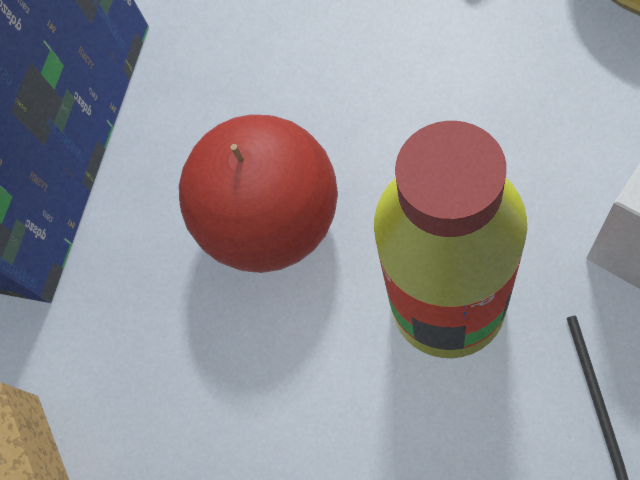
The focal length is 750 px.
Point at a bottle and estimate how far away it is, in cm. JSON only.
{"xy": [450, 239], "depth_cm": 21.3}
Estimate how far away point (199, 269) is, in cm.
34.0
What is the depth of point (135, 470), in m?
0.31
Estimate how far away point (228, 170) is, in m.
0.29
